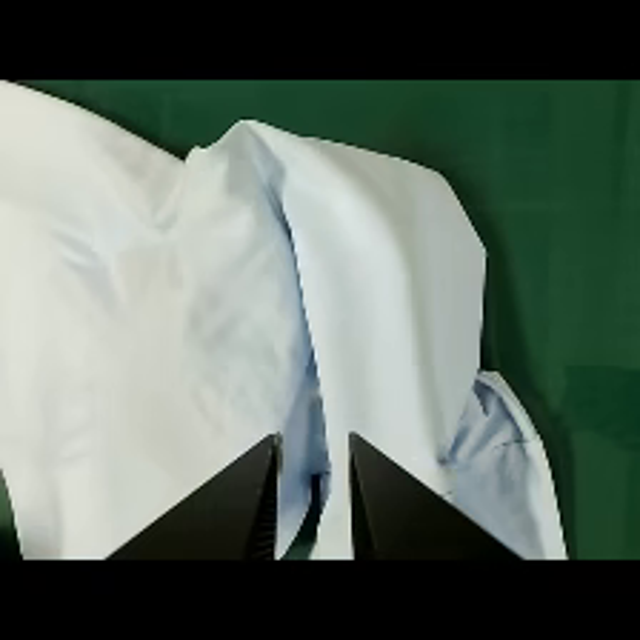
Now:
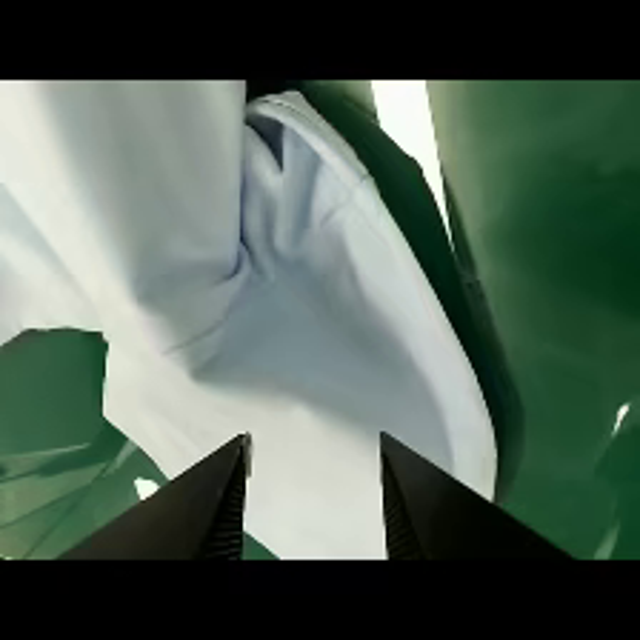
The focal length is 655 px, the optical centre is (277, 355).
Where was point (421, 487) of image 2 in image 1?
on the gripper
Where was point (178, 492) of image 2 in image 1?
on the gripper
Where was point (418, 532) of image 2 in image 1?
on the gripper
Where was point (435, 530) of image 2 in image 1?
on the gripper
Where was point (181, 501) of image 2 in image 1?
on the gripper
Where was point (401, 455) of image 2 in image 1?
on the gripper
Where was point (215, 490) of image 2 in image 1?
on the gripper
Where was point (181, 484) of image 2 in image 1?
on the gripper
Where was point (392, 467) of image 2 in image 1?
on the gripper
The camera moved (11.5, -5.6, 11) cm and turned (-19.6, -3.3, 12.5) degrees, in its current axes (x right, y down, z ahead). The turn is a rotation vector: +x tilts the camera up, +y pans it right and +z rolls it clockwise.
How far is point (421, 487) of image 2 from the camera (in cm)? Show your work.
In image 1: it moves with the camera, so can't triangulate
Depth by eye: about 14.0 cm
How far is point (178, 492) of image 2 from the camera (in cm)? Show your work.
In image 1: it moves with the camera, so can't triangulate
Depth by eye: about 12.8 cm
